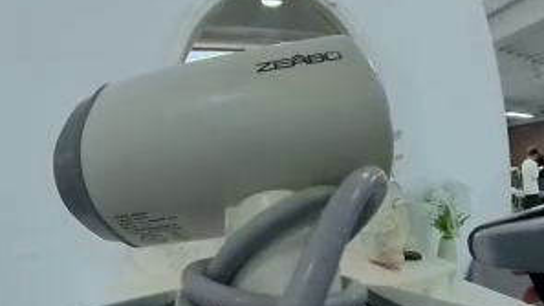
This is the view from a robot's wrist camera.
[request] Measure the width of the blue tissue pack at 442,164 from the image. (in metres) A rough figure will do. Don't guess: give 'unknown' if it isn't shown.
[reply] unknown
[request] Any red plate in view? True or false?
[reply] false
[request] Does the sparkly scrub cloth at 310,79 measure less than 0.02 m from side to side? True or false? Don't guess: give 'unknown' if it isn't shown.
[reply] unknown
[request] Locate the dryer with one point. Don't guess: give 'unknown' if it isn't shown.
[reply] 224,142
